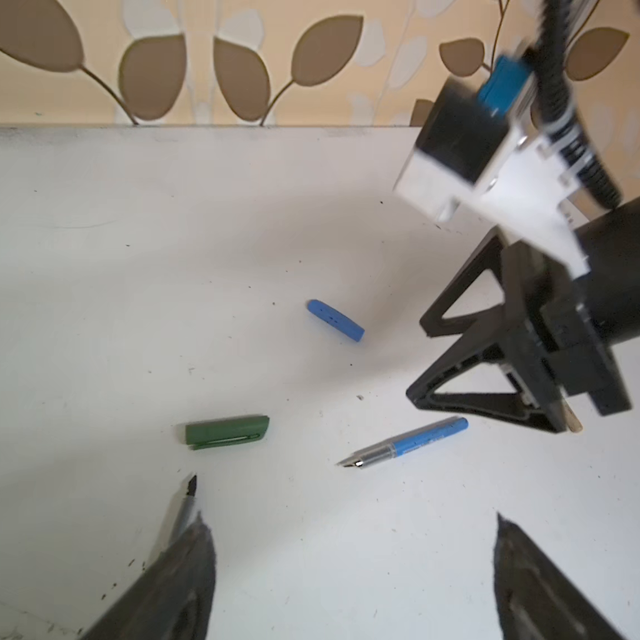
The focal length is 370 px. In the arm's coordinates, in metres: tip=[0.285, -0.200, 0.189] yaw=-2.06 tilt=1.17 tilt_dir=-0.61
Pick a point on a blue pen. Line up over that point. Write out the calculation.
Blue pen: pixel (387, 450)
Going straight down, the gripper lands at: (267, 612)
Offset right in the picture ≈ 0.081 m
Offset up in the picture ≈ 0.102 m
Picture right, in the arm's axes = (cos(yaw), sin(yaw)) = (cos(-2.06), sin(-2.06)) = (-0.470, -0.883)
Picture up, in the arm's axes = (-sin(yaw), cos(yaw)) = (0.883, -0.470)
Move = offset right · picture right + offset up · picture up = 0.081 · (-0.470, -0.883) + 0.102 · (0.883, -0.470) = (0.052, -0.119) m
Target = tip + move = (0.285, -0.200) + (0.052, -0.119) = (0.337, -0.319) m
Length of the move = √(0.052² + (-0.119)²) = 0.130 m
Lined up to begin with (within 0.02 m)? 0.130 ≥ 0.02, so no
